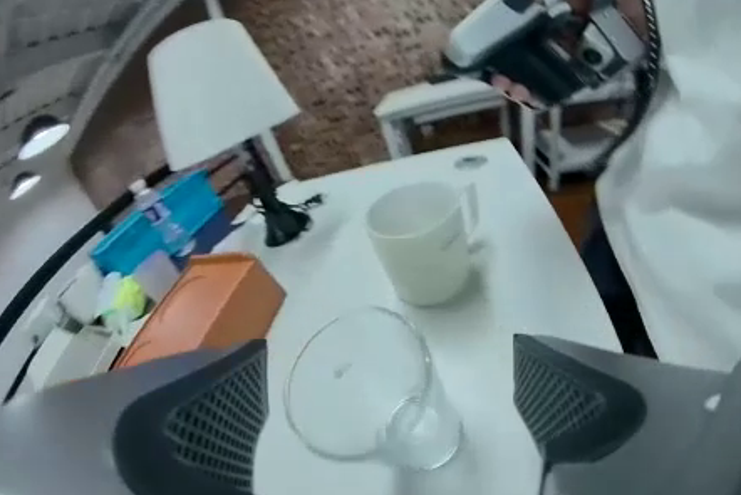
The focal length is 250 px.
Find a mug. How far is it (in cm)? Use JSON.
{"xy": [426, 240], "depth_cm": 19.0}
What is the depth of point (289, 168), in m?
2.430
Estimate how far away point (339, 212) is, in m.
0.464
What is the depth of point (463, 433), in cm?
14.5
